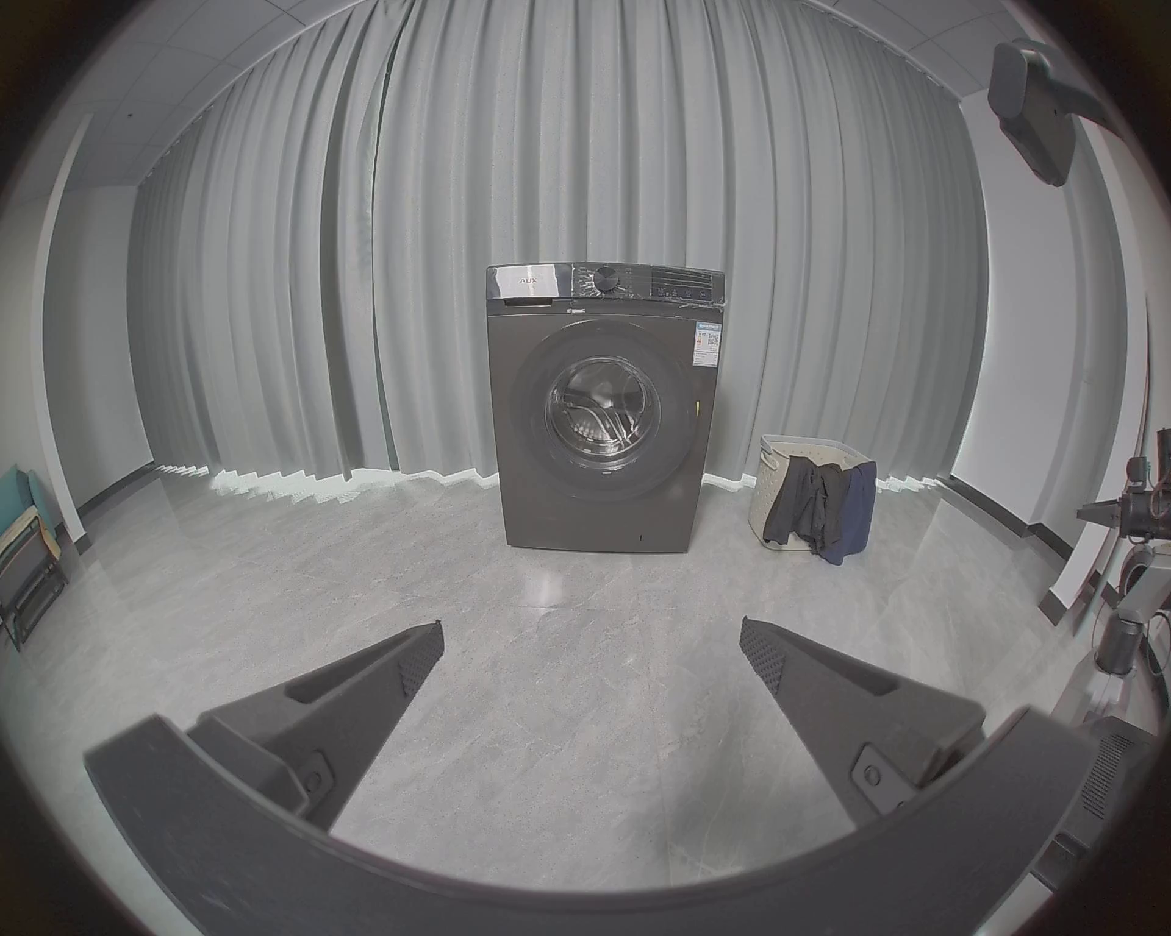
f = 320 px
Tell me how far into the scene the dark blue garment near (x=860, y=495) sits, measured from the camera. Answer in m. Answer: approx. 0.827 metres
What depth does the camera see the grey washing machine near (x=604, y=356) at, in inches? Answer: approx. 29.8 inches
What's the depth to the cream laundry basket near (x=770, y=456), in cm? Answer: approx. 97.1 centimetres
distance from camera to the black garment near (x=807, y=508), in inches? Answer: approx. 33.9 inches
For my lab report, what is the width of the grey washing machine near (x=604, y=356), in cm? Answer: approx. 57.9 centimetres
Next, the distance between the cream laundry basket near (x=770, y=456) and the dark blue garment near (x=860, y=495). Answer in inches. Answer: approx. 13.1 inches
